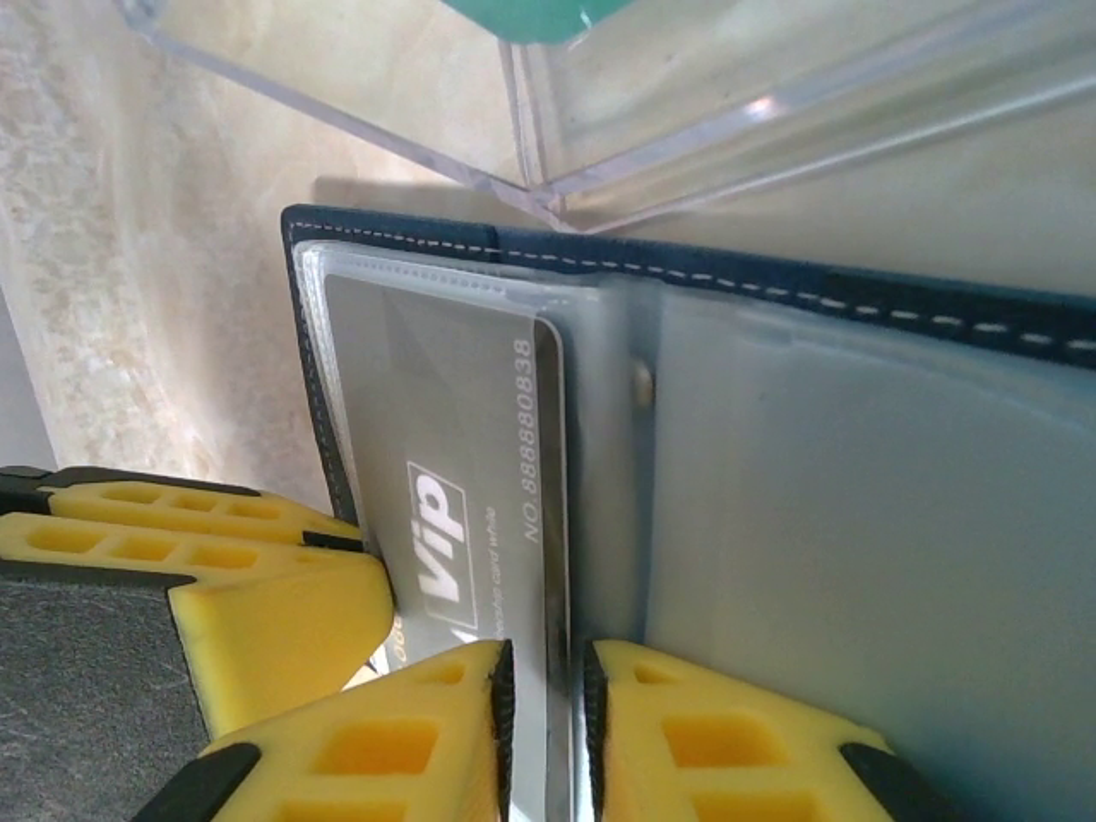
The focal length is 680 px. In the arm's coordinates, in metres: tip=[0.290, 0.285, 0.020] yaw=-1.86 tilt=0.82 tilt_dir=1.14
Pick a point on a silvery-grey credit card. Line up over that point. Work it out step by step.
Silvery-grey credit card: pixel (451, 381)
Going straight down, the gripper lands at: (560, 668)
Gap right in the image ~ -0.020 m
Gap up in the image ~ 0.038 m
Image right, in the arm's axes = (cos(yaw), sin(yaw)) = (cos(-1.86), sin(-1.86)) = (-0.285, -0.958)
Image up, in the arm's axes = (-sin(yaw), cos(yaw)) = (0.958, -0.285)
Move = gap right * image right + gap up * image up = -0.020 * (-0.285, -0.958) + 0.038 * (0.958, -0.285) = (0.042, 0.008) m
Target = tip + move = (0.290, 0.285) + (0.042, 0.008) = (0.332, 0.293) m
Length of the move = sqrt(0.042**2 + 0.008**2) = 0.043 m
Already lined up (within 0.02 m)? 0.043 >= 0.02, so no
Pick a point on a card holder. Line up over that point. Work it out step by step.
Card holder: pixel (831, 470)
Going straight down, the gripper lands at: (560, 668)
Gap right in the image ~ 0.030 m
Gap up in the image ~ 0.038 m
Image right, in the arm's axes = (cos(yaw), sin(yaw)) = (cos(-1.86), sin(-1.86)) = (-0.285, -0.958)
Image up, in the arm's axes = (-sin(yaw), cos(yaw)) = (0.958, -0.285)
Move = gap right * image right + gap up * image up = 0.030 * (-0.285, -0.958) + 0.038 * (0.958, -0.285) = (0.028, -0.040) m
Target = tip + move = (0.290, 0.285) + (0.028, -0.040) = (0.318, 0.245) m
Length of the move = sqrt(0.028**2 + (-0.040)**2) = 0.049 m
Already lined up (within 0.02 m)? 0.049 >= 0.02, so no
